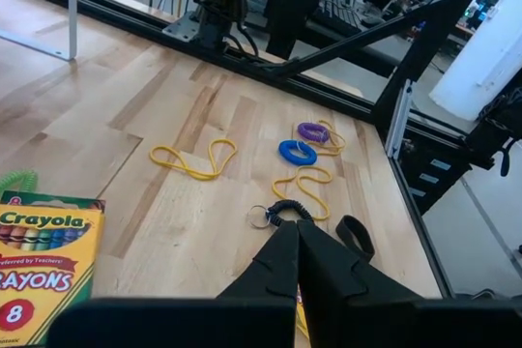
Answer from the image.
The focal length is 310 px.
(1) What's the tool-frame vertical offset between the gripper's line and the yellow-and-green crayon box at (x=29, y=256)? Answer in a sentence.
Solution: In the gripper's frame, the yellow-and-green crayon box at (x=29, y=256) sits relative to its pointing line, up or down, at 6.4 centimeters down.
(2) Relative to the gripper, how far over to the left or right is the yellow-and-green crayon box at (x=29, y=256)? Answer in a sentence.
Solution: For the fingers to line up with the yellow-and-green crayon box at (x=29, y=256), the hand should shift 16.9 centimeters left.
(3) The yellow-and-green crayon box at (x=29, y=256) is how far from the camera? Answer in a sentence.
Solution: The yellow-and-green crayon box at (x=29, y=256) lies at roughly 20.5 centimeters from the camera.
